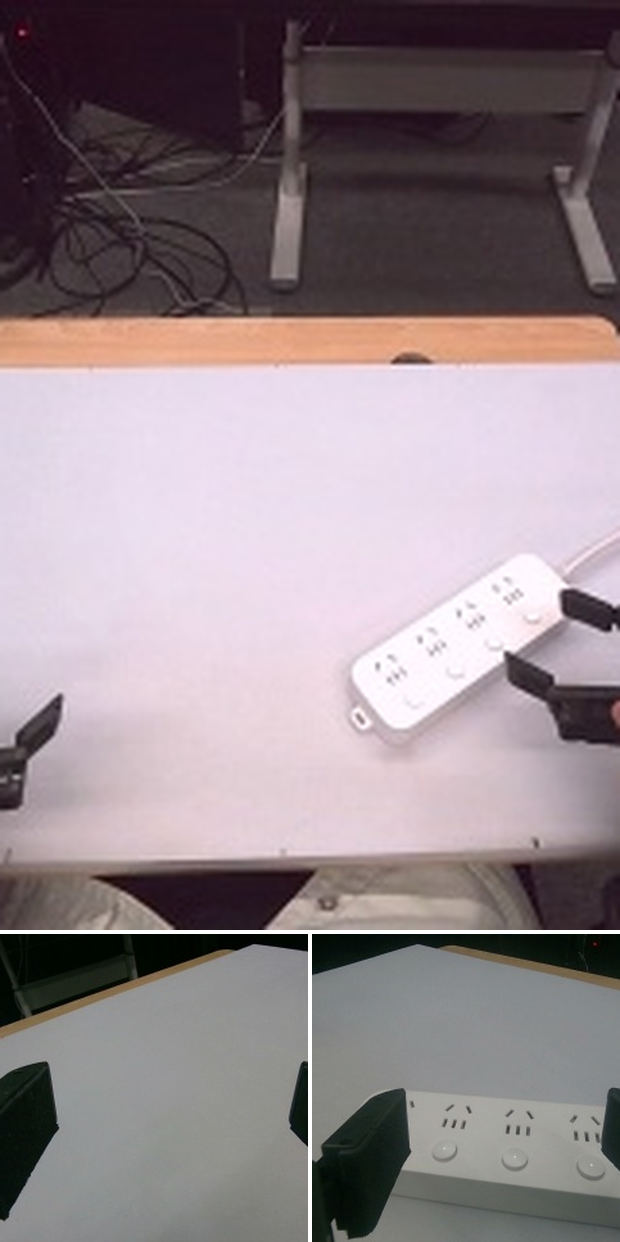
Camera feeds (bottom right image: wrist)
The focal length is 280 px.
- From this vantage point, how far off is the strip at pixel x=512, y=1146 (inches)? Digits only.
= 6.5
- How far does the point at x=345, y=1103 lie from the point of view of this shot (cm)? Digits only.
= 25.3
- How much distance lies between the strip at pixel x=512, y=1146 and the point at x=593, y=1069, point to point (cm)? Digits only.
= 14.8
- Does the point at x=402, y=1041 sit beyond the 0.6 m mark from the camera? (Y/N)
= N
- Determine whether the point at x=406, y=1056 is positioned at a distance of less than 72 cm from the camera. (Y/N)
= Y
